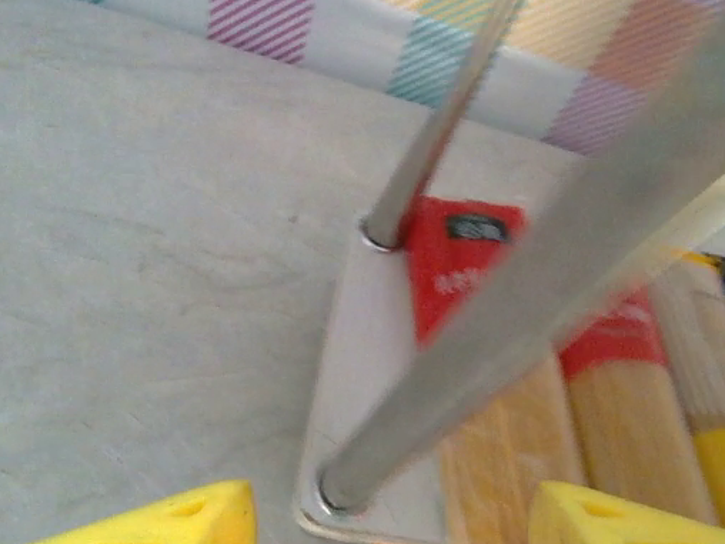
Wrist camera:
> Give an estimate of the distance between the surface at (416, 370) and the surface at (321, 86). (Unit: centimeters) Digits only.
41.4
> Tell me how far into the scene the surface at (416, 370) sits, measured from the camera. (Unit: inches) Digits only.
6.6
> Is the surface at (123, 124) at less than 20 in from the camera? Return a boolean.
True
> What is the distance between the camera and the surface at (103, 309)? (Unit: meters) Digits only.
0.342
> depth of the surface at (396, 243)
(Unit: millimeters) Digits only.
344
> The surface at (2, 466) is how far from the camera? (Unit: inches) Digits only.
11.0
